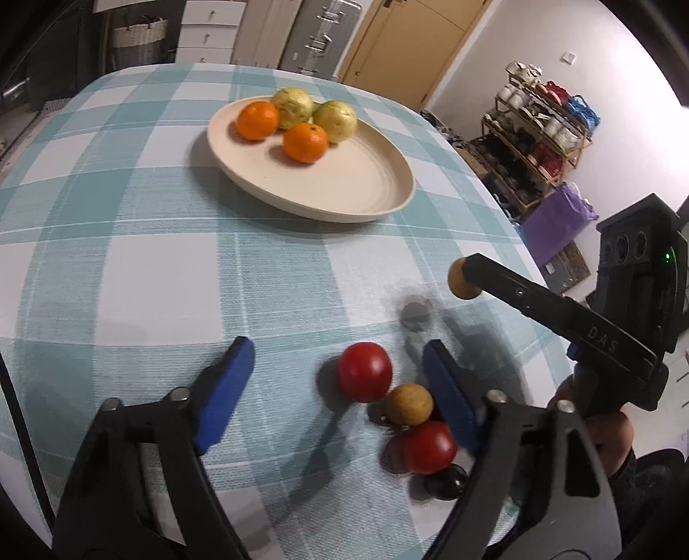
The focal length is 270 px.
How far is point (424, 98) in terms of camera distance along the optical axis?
2410 millimetres

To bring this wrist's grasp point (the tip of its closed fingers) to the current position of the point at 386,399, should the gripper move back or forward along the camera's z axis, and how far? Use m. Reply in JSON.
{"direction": "forward", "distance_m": 0.025}

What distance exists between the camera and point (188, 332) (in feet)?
0.458

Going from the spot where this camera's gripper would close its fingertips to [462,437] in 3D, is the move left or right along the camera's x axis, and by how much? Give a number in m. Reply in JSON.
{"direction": "right", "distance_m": 0.042}

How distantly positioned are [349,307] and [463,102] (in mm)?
2889

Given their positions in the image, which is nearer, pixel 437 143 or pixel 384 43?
pixel 437 143

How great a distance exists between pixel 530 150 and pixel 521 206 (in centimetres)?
43.9

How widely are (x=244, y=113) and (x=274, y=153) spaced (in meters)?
0.057

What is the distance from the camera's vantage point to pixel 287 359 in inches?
6.16

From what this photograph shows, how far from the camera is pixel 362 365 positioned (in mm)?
133

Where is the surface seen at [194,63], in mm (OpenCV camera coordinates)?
(-309, -444, 377)

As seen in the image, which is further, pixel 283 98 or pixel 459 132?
pixel 459 132

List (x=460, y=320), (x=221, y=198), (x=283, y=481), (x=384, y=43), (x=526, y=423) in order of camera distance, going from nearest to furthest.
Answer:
1. (x=526, y=423)
2. (x=283, y=481)
3. (x=221, y=198)
4. (x=460, y=320)
5. (x=384, y=43)

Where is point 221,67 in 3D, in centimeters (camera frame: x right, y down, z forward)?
(-24.3, -42.5, 39.5)

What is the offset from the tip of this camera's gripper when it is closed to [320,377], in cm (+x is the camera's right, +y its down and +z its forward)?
(-1.1, 3.3, 2.7)

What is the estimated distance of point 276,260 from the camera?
0.193m

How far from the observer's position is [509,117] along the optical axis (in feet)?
4.994

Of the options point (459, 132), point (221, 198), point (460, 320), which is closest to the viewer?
point (221, 198)

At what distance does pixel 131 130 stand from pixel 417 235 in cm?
36.4

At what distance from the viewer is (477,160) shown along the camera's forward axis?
5.794 feet

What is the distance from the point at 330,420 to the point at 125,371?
12.9 cm

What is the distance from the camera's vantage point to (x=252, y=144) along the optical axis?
9.82 inches

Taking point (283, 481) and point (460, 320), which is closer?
point (283, 481)

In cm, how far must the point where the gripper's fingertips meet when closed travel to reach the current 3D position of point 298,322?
5.0

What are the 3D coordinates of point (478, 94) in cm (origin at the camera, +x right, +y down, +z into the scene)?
(138.8, -172.7, 192.3)

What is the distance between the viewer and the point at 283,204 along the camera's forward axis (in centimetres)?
19.3

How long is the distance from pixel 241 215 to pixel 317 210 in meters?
0.065
